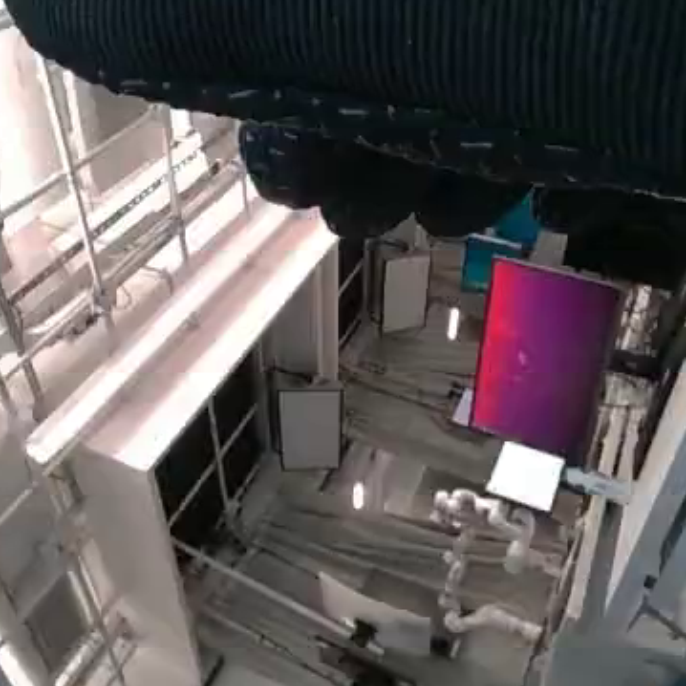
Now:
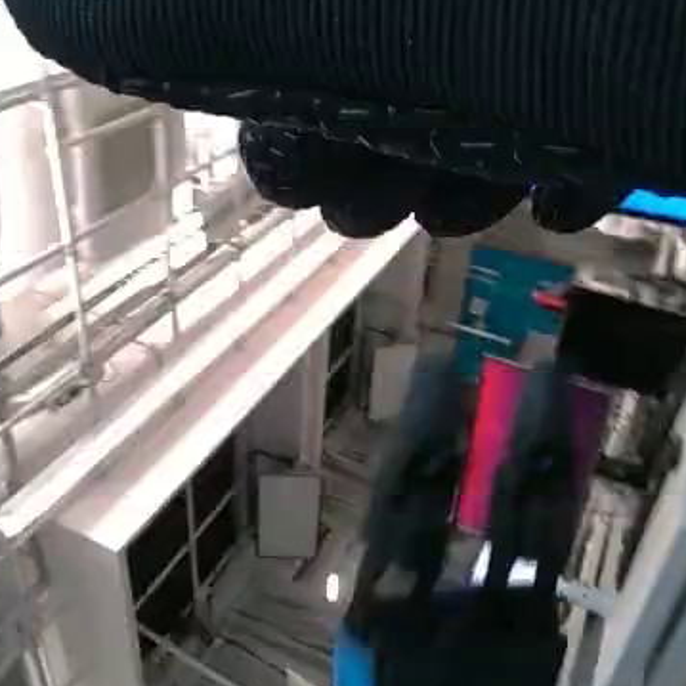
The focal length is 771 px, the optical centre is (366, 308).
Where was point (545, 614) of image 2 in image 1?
moved
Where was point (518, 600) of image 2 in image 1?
moved
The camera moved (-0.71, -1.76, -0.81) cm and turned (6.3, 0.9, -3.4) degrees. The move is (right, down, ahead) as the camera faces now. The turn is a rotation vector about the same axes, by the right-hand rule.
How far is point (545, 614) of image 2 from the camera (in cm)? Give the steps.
Match in image 1: it moved, so can't triangulate
Estimated depth ≈ 21.2 cm
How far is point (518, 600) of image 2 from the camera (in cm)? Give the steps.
Match in image 1: it moved, so can't triangulate
Estimated depth ≈ 21.1 cm
